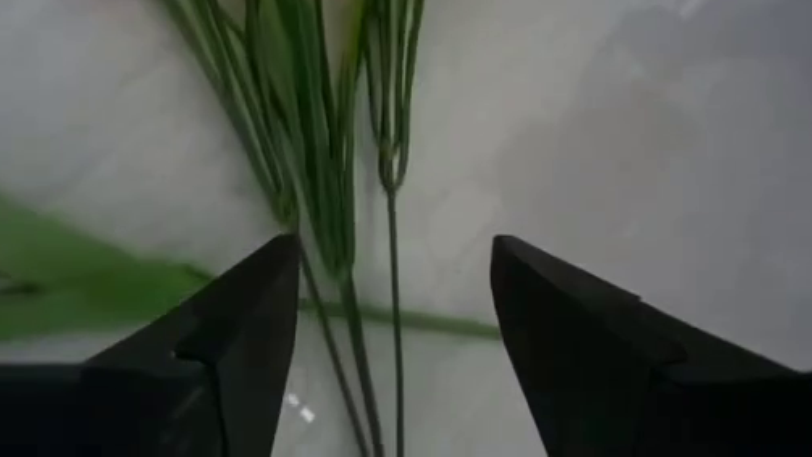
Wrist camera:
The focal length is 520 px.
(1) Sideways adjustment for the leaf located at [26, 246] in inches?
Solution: left: 3.6
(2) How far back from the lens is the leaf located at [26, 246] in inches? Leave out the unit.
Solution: 5.1
